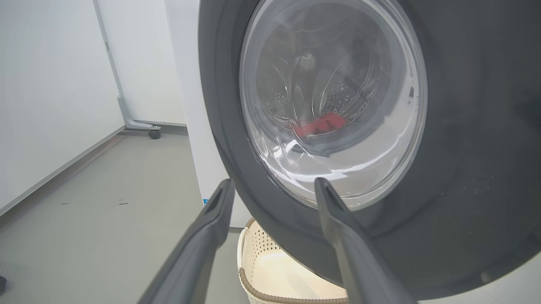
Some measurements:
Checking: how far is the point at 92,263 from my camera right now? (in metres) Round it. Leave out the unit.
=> 0.43
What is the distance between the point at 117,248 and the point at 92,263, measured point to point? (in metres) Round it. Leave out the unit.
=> 0.05
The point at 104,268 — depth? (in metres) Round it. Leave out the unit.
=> 0.43
